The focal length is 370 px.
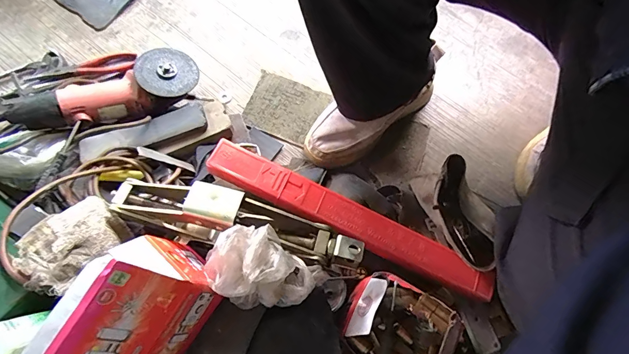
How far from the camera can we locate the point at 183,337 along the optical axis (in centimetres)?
39.1

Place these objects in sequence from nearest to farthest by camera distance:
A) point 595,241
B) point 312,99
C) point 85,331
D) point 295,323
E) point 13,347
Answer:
point 595,241 → point 85,331 → point 13,347 → point 295,323 → point 312,99

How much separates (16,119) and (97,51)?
7.99 inches

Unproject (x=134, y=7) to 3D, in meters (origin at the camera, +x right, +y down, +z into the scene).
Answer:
(-0.332, -0.312, 0.683)

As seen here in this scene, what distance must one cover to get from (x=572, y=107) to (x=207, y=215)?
37.2 centimetres

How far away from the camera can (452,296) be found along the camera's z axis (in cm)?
53.0

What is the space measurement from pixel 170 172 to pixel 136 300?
243mm

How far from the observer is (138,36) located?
66.9cm

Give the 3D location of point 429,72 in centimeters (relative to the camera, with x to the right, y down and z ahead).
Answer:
(17.0, -15.4, 54.5)

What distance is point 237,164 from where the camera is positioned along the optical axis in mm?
491

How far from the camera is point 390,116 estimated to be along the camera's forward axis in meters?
0.58

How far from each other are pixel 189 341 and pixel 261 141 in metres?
0.32

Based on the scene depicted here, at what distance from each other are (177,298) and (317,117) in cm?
36.8

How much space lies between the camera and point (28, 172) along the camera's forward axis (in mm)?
515

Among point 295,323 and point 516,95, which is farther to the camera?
point 516,95

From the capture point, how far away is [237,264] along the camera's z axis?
15.58 inches

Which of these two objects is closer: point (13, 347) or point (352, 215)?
point (13, 347)

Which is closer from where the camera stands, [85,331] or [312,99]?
[85,331]

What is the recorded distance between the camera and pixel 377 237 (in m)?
0.49

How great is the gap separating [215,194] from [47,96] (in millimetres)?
312

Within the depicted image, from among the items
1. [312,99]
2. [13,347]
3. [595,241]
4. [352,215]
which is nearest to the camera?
[595,241]

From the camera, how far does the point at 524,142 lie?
62.2 cm

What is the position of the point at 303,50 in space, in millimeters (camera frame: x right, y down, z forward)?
(-20, -235, 688)
